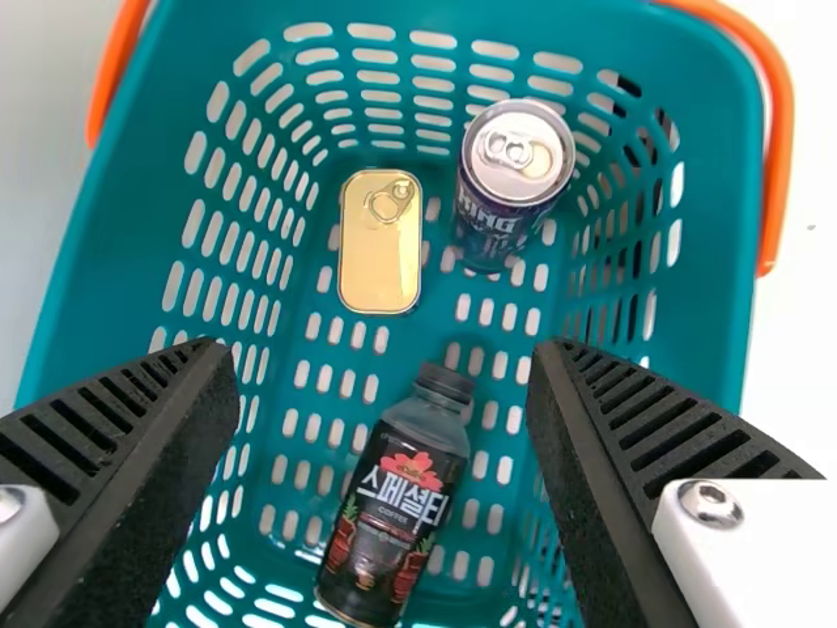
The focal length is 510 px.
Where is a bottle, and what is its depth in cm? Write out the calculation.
Pixel: (413, 458)
Opposite edges: (352, 477), (445, 515)
Apparent span = sqrt((445 - 352)^2 + (515 - 477)^2) = 100 px
Real span: about 6.2 cm
Depth = focal length * real span / apparent span = 510 * 6.2 / 100 = 31.6 cm
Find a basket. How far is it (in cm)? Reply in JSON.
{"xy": [251, 104], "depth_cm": 28.5}
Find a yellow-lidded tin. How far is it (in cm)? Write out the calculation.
Pixel: (379, 275)
Opposite edges: (379, 313), (382, 169)
Apparent span = sqrt((382 - 379)^2 + (313 - 169)^2) = 144 px
Real span: about 10.0 cm
Depth = focal length * real span / apparent span = 510 * 10.0 / 144 = 35.4 cm
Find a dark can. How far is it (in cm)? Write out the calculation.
Pixel: (518, 144)
Opposite edges: (458, 176), (557, 196)
Apparent span = sqrt((557 - 458)^2 + (196 - 176)^2) = 101 px
Real span: about 4.8 cm
Depth = focal length * real span / apparent span = 510 * 4.8 / 101 = 24.2 cm
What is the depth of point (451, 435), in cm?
31.9
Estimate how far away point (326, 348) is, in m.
0.393
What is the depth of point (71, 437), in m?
0.081
